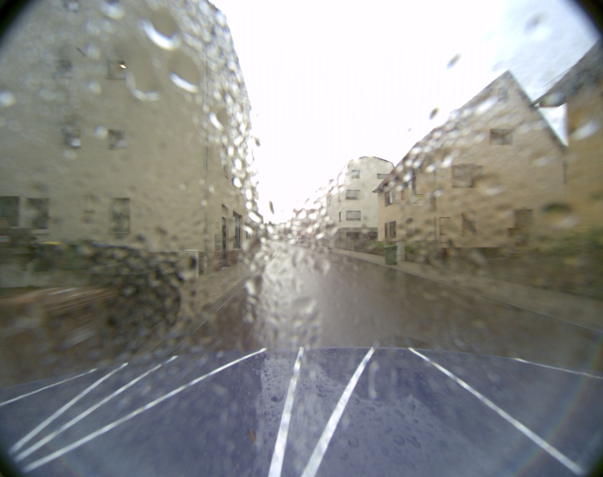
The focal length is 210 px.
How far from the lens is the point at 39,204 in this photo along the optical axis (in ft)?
28.6

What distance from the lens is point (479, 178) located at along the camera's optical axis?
1177 cm

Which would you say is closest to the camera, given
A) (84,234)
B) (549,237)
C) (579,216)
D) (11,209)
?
(579,216)

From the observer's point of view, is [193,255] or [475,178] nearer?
[193,255]

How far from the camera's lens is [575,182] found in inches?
237

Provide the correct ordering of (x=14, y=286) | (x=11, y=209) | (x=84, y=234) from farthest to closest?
(x=11, y=209) > (x=84, y=234) > (x=14, y=286)

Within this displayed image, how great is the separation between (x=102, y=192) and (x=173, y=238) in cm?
336

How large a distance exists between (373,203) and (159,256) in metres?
26.3

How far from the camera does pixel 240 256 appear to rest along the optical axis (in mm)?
13985

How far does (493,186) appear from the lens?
1184cm

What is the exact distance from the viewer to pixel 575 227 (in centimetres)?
597

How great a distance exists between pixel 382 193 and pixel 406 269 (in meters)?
9.73

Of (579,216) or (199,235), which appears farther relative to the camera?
(199,235)

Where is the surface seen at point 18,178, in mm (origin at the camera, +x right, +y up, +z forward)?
(-11399, 2497, 8478)

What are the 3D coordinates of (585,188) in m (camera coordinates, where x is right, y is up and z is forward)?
(7.65, 1.40, 5.72)

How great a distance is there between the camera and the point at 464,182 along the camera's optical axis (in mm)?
11835

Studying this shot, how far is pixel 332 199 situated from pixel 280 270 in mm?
24504

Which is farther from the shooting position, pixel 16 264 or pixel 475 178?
pixel 475 178

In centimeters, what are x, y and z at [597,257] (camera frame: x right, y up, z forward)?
(708, -40, 508)

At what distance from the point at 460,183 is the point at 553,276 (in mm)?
7665

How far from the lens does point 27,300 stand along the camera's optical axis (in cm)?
584

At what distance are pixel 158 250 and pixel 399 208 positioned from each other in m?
15.1

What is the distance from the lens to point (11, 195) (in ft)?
27.7
